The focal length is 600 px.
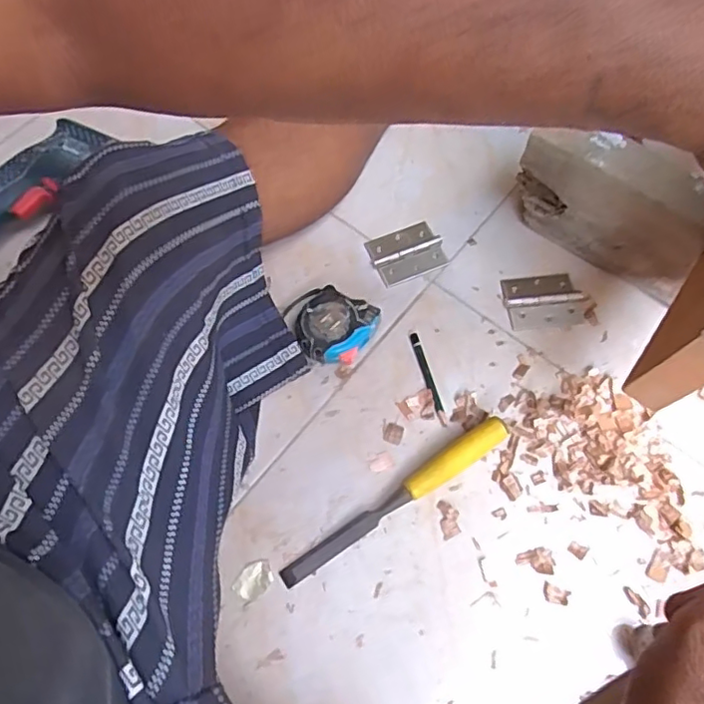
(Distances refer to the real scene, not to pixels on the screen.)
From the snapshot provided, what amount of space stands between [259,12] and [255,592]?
0.450m

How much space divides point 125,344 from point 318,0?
1.027ft

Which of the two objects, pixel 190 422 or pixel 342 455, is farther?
pixel 342 455

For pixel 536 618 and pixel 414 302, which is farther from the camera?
pixel 414 302

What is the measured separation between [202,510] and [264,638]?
14.1 cm

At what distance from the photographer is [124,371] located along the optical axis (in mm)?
428

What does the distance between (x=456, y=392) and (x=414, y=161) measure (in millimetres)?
290

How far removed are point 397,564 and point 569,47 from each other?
0.437 metres

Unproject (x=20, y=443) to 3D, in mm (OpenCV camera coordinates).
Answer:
(-219, 60, 394)

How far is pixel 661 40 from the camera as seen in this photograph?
17.7 cm

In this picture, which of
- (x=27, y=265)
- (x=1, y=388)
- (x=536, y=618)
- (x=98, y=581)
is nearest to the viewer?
(x=98, y=581)

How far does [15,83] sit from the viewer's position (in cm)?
19.1

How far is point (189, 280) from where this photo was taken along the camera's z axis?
1.562 feet

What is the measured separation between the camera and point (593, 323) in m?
0.615

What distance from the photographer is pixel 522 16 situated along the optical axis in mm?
177

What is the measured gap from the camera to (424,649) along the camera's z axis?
1.608 ft

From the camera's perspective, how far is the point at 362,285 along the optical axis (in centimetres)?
62.6

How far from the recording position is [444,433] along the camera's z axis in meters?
0.564

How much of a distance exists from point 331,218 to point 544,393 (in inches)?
11.40

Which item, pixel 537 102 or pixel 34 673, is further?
pixel 34 673

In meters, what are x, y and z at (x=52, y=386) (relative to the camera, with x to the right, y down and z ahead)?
(-0.207, 0.024, 0.412)

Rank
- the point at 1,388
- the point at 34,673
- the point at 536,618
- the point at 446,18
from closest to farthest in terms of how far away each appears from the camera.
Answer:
the point at 446,18 < the point at 34,673 < the point at 1,388 < the point at 536,618

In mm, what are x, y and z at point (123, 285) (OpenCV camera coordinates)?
(-168, -49, 437)
